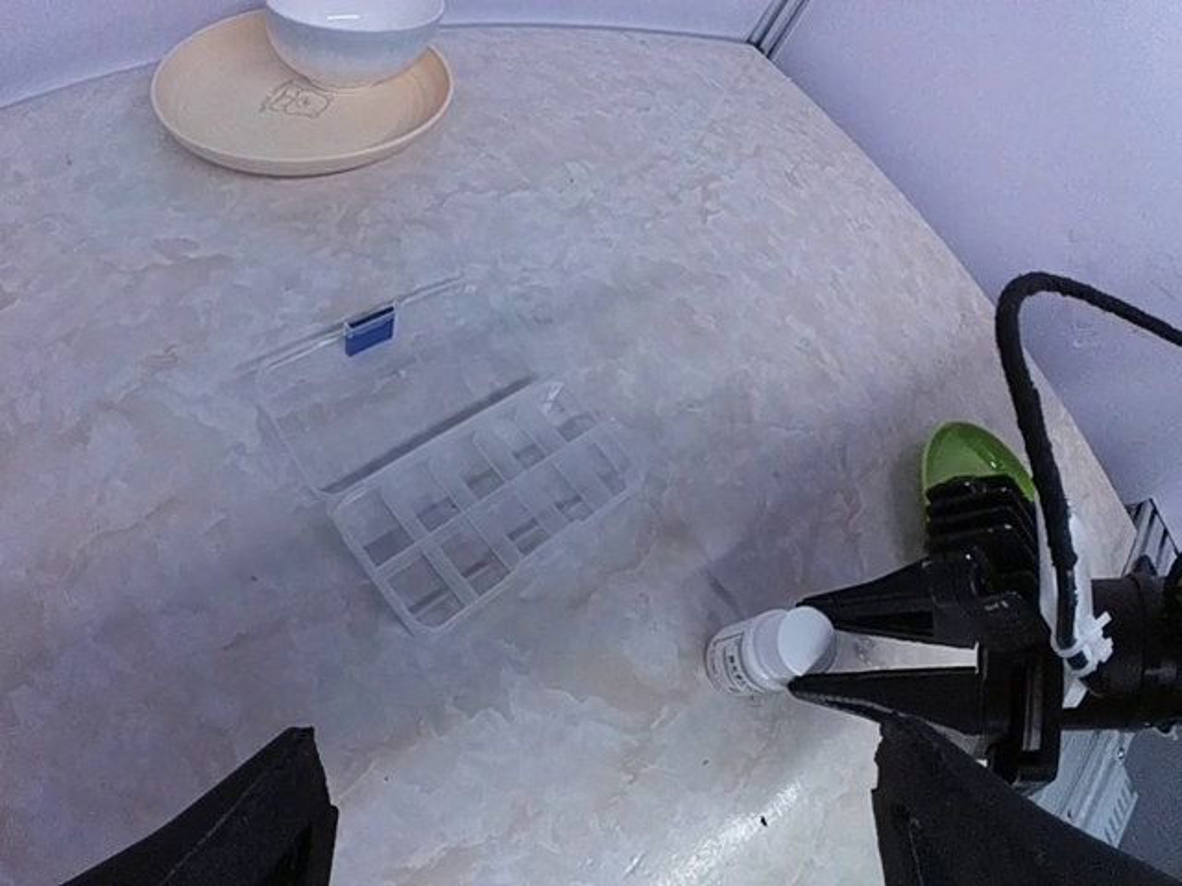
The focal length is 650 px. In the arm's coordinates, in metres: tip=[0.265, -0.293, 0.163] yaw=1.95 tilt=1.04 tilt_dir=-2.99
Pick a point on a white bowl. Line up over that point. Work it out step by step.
White bowl: pixel (346, 45)
Spot straight below the gripper: (452, 782)
Offset right in the image ≈ -0.119 m
Offset up in the image ≈ 0.361 m
Image right, in the arm's axes = (cos(yaw), sin(yaw)) = (cos(1.95), sin(1.95)) = (-0.370, 0.929)
Image up, in the arm's axes = (-sin(yaw), cos(yaw)) = (-0.929, -0.370)
Move = offset right × image right + offset up × image up = -0.119 × (-0.370, 0.929) + 0.361 × (-0.929, -0.370) = (-0.291, -0.244) m
New position = tip + move = (0.265, -0.293) + (-0.291, -0.244) = (-0.026, -0.537) m
Length of the move = √((-0.291)² + (-0.244)²) = 0.380 m
Already lined up (within 0.02 m)? 0.380 ≥ 0.02, so no
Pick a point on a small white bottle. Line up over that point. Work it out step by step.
Small white bottle: pixel (761, 654)
Spot straight below the gripper: (452, 782)
Offset right in the image ≈ 0.112 m
Offset up in the image ≈ 0.048 m
Image right, in the arm's axes = (cos(yaw), sin(yaw)) = (cos(1.95), sin(1.95)) = (-0.370, 0.929)
Image up, in the arm's axes = (-sin(yaw), cos(yaw)) = (-0.929, -0.370)
Move = offset right × image right + offset up × image up = 0.112 × (-0.370, 0.929) + 0.048 × (-0.929, -0.370) = (-0.086, 0.086) m
New position = tip + move = (0.265, -0.293) + (-0.086, 0.086) = (0.179, -0.207) m
Length of the move = √((-0.086)² + 0.086²) = 0.122 m
Already lined up (within 0.02 m)? 0.122 ≥ 0.02, so no
